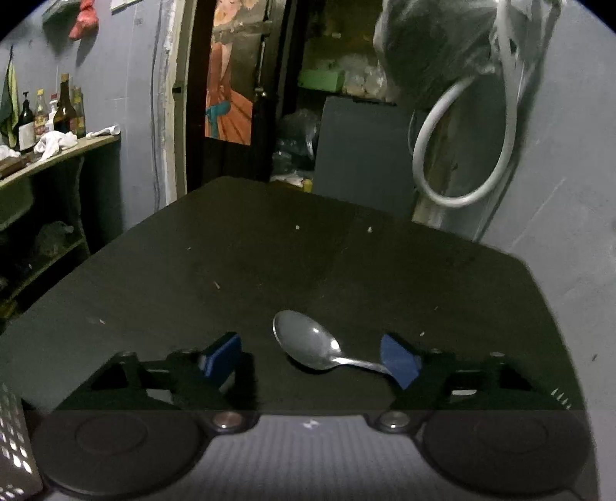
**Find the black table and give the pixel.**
269,251

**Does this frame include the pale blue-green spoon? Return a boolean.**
false

